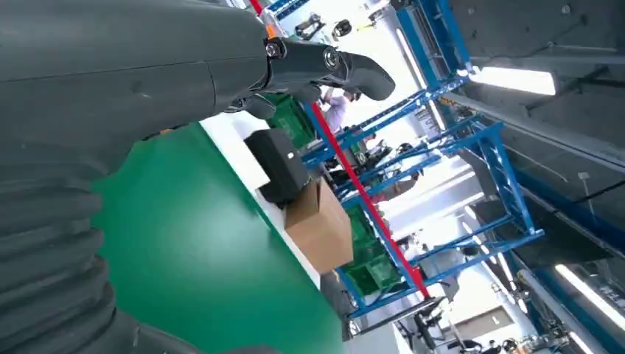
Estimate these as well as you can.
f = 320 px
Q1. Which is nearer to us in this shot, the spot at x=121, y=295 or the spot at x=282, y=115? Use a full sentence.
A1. Of the spot at x=121, y=295 and the spot at x=282, y=115, nearest the camera position is the spot at x=121, y=295.

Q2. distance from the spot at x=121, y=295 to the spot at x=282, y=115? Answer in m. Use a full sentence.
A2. The spot at x=121, y=295 and the spot at x=282, y=115 are 2.15m apart.

